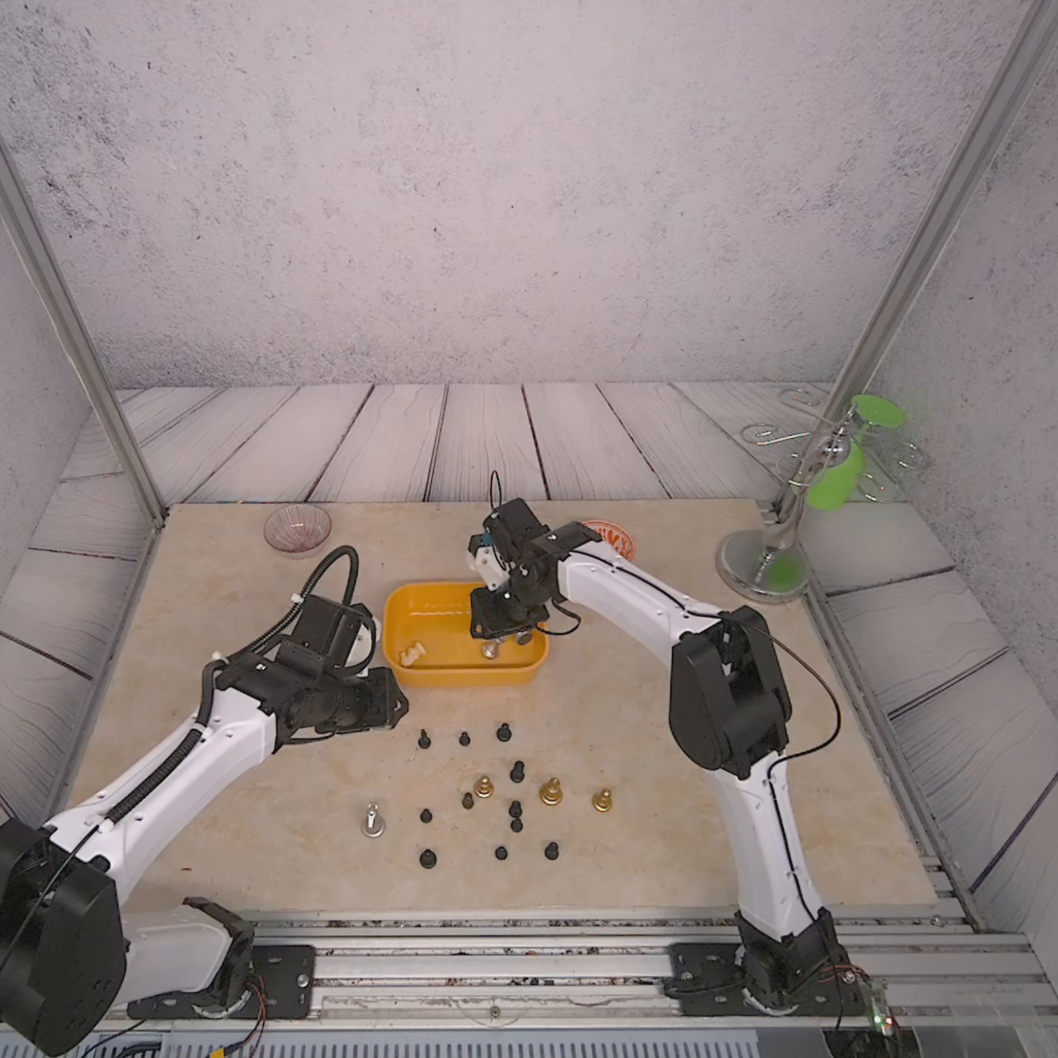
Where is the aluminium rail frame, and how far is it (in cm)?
(919, 984), 75.8 cm
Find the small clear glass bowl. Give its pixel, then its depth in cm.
(296, 530), 118.3 cm
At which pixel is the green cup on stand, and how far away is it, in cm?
(831, 489), 101.8 cm
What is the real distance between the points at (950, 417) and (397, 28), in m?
0.84
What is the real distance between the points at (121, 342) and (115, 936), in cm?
86.3
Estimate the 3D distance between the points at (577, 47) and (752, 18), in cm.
18.9
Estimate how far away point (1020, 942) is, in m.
0.78
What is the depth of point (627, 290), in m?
0.96
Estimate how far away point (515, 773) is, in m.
0.90
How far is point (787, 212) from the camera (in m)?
0.88
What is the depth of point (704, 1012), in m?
0.72
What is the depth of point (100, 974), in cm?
42.7
